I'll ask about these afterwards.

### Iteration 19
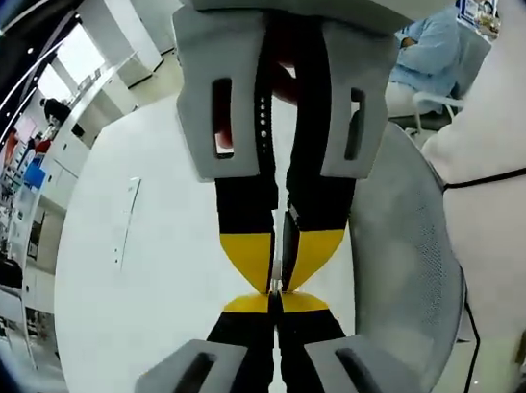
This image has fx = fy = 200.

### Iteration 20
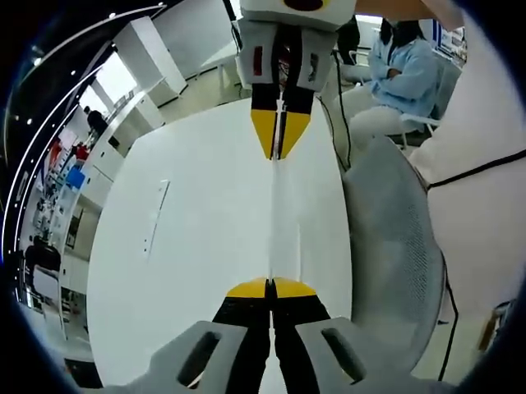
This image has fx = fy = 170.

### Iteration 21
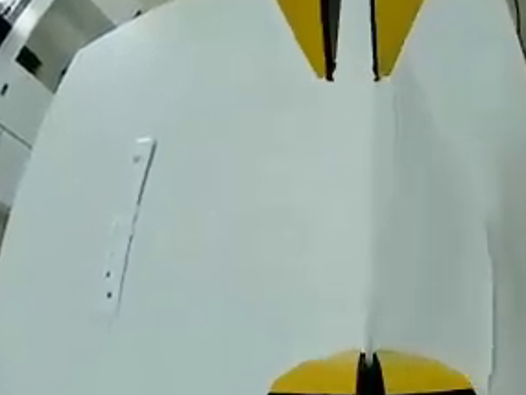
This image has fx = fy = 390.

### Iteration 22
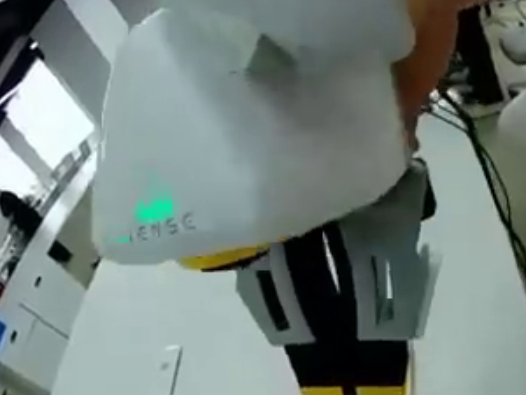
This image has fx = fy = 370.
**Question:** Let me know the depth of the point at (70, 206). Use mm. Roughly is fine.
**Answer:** Somewhere near 2599 mm.

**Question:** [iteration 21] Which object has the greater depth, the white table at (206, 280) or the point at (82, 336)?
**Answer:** The point at (82, 336) is the farther one.

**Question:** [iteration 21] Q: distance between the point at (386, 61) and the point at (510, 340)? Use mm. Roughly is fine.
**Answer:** Straight line: 291 mm.

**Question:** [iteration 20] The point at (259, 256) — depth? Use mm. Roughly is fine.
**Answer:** Somewhere near 375 mm.

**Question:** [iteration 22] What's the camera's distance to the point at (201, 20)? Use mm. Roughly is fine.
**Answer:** Maybe 59 mm.

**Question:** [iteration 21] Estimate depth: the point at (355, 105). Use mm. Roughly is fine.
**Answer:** Maybe 466 mm.

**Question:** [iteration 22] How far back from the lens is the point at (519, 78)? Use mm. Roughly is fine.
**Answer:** Roughly 1641 mm.

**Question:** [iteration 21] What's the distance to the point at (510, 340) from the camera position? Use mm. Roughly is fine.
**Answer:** I'd say 279 mm.

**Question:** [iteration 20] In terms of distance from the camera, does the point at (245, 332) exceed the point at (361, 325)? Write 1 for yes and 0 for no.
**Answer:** 0

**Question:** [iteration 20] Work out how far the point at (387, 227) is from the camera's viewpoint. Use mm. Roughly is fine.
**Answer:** Close to 276 mm.

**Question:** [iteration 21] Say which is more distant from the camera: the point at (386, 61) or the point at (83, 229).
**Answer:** Probably the point at (83, 229).

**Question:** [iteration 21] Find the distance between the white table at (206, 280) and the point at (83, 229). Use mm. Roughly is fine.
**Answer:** 331 mm or so.

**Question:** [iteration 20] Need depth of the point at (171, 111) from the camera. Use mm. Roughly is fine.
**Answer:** Depth: 2618 mm.

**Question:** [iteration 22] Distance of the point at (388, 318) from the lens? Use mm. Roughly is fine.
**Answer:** 121 mm or so.

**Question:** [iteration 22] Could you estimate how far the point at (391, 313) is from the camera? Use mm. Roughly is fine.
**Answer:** Roughly 121 mm.

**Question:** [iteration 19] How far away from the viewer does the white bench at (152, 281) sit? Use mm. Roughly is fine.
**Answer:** It's about 406 mm away.

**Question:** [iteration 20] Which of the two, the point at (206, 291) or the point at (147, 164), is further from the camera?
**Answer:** I'd go with the point at (147, 164).

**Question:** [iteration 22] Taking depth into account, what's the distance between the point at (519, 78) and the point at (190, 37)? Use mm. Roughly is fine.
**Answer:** Best guess: 2216 mm.

